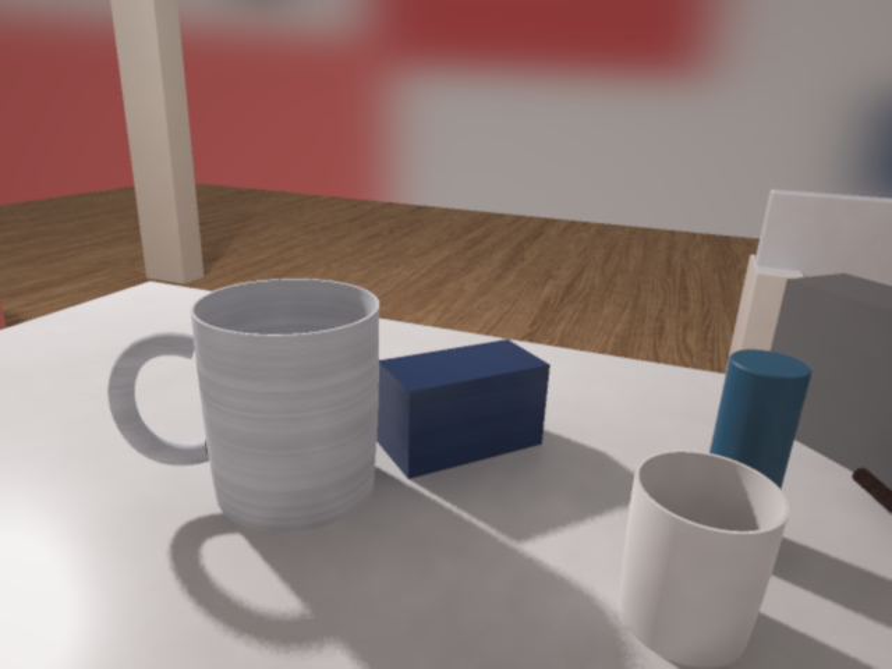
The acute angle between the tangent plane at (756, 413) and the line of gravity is 0 deg.
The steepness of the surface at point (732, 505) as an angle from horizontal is 89 deg.
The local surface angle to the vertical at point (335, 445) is 2 deg.
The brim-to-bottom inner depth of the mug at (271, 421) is 8 centimetres.
